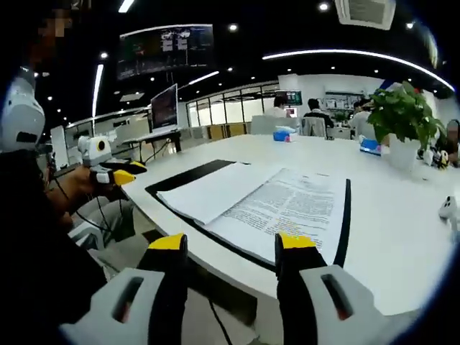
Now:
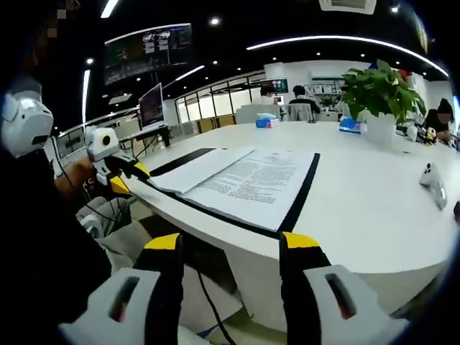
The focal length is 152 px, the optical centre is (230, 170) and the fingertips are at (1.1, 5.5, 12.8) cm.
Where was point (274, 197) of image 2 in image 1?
[321, 239]
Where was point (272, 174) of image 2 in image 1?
[310, 205]
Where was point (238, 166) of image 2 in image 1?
[269, 190]
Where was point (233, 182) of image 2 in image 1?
[268, 213]
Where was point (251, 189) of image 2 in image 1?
[292, 226]
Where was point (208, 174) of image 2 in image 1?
[235, 199]
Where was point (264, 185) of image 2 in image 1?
[305, 221]
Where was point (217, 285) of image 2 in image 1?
[231, 316]
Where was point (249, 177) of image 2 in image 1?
[284, 207]
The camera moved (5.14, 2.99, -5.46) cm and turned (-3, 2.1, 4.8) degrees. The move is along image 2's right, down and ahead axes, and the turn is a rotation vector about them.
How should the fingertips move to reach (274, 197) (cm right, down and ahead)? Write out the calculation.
In image 1: (321, 239)
Lens distortion: too large to triangulate
Estimated depth ≈ 22.3 cm
Right of the camera ≈ 6.7 cm
Down from the camera ≈ 4.1 cm
From the fingertips = (right, down, depth) - fingertips = (6.7, 4.1, 22.3) - (1.1, 5.5, 12.8) = (5.6, -1.4, 9.5) cm
Would closing now pinch that exact spot? no
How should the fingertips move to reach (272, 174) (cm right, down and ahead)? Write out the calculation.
In image 1: (310, 205)
Lens distortion: too large to triangulate
Estimated depth ≈ 29.7 cm
Right of the camera = (x - centre x) × depth / focal length = (272 - 230) × 29.7 / 152 = 8.2 cm
Down from the camera = (y - centre y) × depth / focal length = (174 - 170) × 29.7 / 152 = 0.8 cm
From the fingertips = (right, down, depth) - fingertips = (8.2, 0.8, 29.7) - (1.1, 5.5, 12.8) = (7.1, -4.7, 16.9) cm
Would closing now pinch that exact spot? no
